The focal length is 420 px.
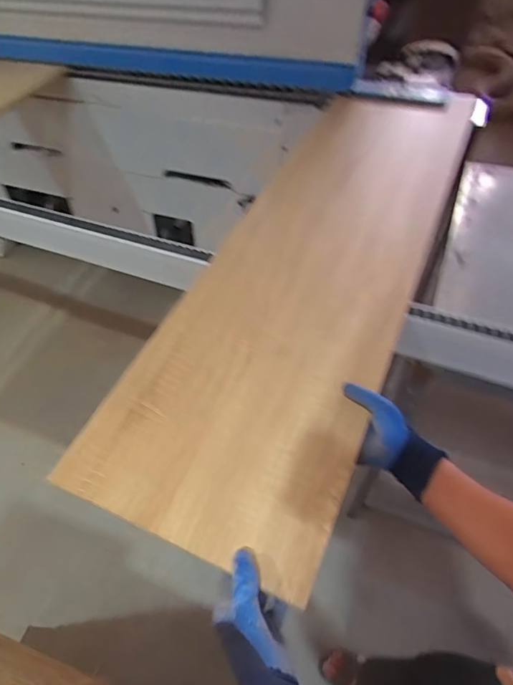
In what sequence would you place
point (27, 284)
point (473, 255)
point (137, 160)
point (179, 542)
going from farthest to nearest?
point (27, 284) → point (137, 160) → point (473, 255) → point (179, 542)

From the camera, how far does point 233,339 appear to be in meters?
0.689

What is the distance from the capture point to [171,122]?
5.099 ft

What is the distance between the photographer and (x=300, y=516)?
1.649 ft

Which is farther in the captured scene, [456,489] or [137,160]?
[137,160]

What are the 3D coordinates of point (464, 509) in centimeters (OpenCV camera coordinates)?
(23.4, 19.3, 47.7)

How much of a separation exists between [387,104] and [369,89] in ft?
0.372

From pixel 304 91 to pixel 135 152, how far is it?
28.73 inches

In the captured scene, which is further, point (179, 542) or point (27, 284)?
point (27, 284)

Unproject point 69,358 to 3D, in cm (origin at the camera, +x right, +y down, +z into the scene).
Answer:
(-89.5, 8.6, 192.5)

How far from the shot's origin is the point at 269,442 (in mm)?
576

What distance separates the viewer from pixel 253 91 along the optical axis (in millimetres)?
1348

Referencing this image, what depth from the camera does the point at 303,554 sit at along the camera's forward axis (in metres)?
0.471

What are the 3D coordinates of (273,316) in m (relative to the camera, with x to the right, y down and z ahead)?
(0.024, -0.038, 0.720)

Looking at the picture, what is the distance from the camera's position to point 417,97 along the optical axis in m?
1.209

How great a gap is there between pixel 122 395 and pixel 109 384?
1.415m

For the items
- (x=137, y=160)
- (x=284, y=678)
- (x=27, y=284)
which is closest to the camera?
(x=284, y=678)

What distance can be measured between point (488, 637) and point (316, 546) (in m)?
0.997

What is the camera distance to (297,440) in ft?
1.893

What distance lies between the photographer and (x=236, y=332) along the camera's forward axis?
2.286 ft

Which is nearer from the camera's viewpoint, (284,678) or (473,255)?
(284,678)

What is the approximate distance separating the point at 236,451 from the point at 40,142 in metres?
1.743

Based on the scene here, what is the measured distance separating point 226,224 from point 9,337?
111.5 centimetres
